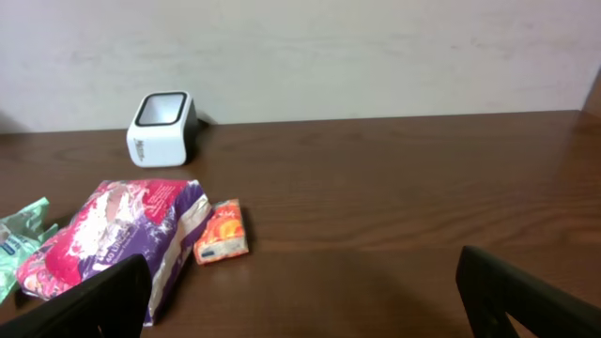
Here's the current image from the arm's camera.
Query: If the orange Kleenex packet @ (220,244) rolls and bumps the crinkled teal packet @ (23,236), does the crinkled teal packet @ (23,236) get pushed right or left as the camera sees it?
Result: Left
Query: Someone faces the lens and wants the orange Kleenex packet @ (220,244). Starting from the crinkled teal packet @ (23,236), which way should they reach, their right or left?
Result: Left
